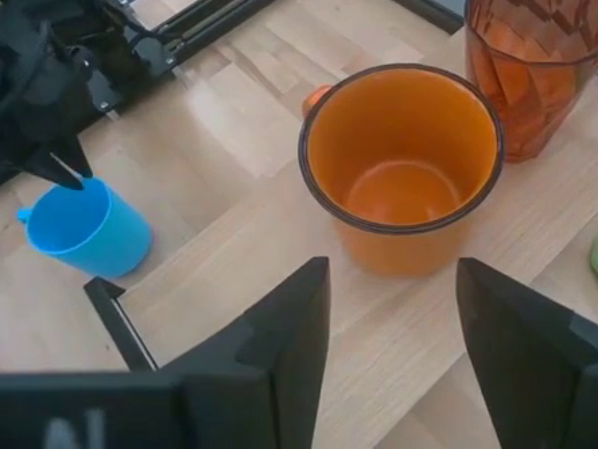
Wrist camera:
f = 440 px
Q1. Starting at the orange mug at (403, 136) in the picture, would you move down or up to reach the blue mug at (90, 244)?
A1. down

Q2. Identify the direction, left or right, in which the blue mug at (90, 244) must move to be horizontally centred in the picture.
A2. right

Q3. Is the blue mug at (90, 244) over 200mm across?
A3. no

